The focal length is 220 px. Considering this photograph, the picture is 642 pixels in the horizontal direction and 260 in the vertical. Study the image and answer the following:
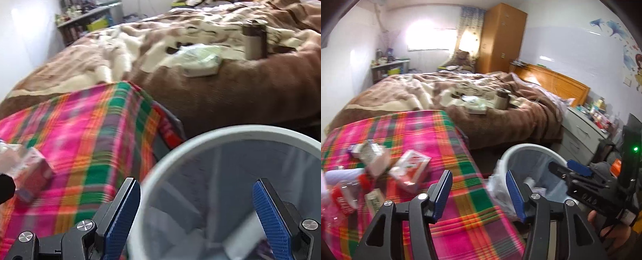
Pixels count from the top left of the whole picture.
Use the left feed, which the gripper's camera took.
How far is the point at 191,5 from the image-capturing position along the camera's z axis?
199.4 cm

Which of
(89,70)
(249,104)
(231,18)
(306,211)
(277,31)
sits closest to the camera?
(306,211)

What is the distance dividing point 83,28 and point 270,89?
8.012 feet

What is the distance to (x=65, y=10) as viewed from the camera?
220.1 cm

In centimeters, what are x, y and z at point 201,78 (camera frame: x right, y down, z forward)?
(10.9, -13.8, 56.3)

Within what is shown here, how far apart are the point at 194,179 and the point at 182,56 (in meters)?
0.416

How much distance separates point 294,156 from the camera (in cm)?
23.3

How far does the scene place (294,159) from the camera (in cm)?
23.5

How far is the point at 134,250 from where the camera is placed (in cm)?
17.5

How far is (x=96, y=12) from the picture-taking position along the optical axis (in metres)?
2.170

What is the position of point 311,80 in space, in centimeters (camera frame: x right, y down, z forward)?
(41.0, -13.8, 48.0)

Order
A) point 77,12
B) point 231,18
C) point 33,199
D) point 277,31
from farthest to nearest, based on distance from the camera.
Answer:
point 77,12 > point 231,18 > point 277,31 > point 33,199

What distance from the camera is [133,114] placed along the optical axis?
0.435m

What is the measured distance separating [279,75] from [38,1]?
95.59 inches

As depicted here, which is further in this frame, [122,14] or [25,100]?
[122,14]

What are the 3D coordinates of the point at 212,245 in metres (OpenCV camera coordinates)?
(0.067, 0.161, 0.263)

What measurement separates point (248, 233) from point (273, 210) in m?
0.232

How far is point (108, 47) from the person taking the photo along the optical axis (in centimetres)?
102.7

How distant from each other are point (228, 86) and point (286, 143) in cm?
32.0

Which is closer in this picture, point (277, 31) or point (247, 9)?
point (277, 31)

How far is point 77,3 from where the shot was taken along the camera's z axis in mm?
2282

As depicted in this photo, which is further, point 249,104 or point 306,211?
point 249,104

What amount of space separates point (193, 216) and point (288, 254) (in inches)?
9.63
